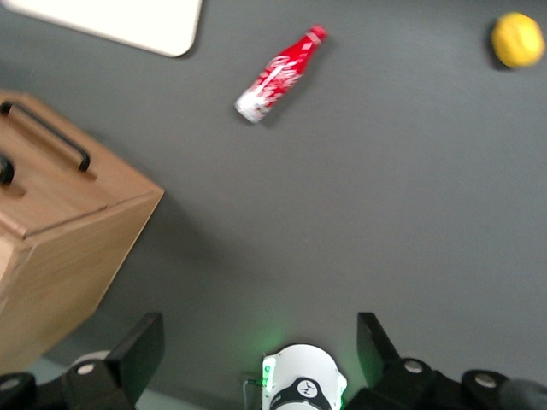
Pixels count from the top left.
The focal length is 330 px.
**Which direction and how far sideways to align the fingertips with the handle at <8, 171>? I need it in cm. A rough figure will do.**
Left: 33 centimeters.

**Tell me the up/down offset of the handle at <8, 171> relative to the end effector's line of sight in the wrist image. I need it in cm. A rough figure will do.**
Up: 6 centimeters.

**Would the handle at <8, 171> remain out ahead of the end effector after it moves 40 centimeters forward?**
No.

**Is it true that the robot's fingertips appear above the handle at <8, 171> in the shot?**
No.

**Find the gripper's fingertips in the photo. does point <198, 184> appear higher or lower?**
Higher.

